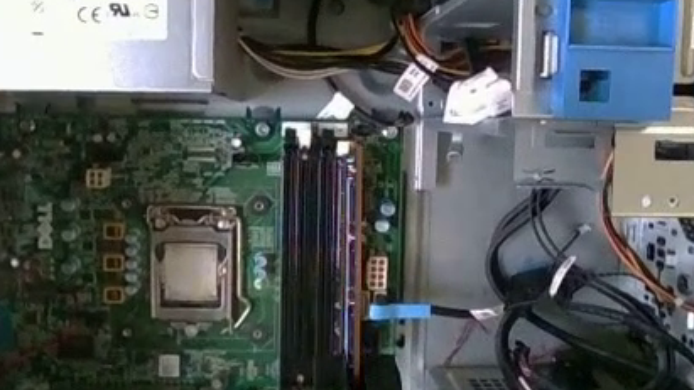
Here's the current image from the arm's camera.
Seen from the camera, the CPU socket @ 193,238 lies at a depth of 37.7 cm.
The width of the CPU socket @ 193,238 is 4.9 cm.
